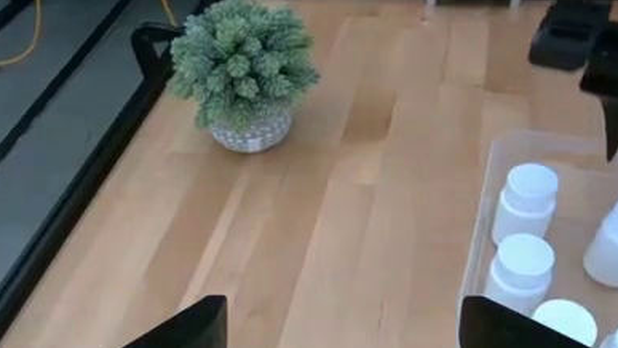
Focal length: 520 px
Query: Width across the plant, please. Reply in plain English.
Result: Probably around 5.5 inches.
